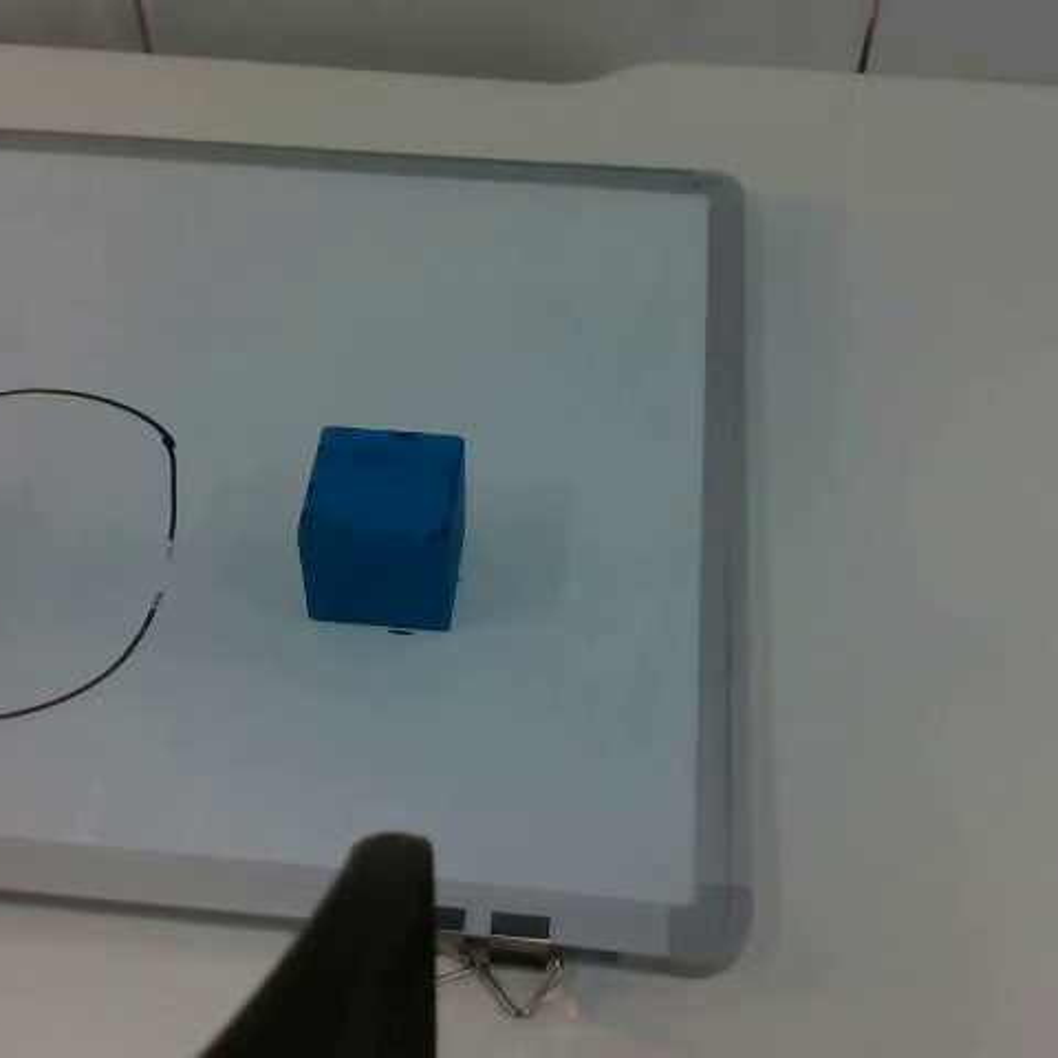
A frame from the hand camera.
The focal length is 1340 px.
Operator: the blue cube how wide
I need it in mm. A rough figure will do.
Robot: 52 millimetres
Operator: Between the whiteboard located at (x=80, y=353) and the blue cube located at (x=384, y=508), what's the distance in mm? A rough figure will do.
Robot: 199 millimetres
